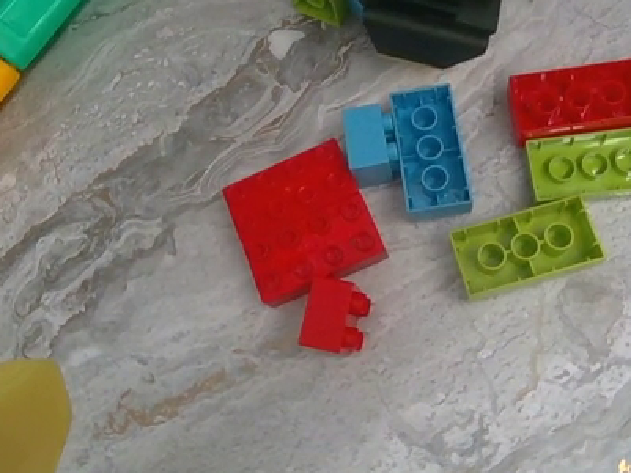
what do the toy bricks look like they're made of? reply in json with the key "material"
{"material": "plastic"}
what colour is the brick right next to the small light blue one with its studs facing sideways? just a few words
blue as well
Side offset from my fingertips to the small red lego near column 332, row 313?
Left: 17 millimetres.
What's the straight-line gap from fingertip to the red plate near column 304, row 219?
Roughly 212 millimetres.
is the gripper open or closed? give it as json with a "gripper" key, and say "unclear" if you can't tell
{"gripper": "unclear"}
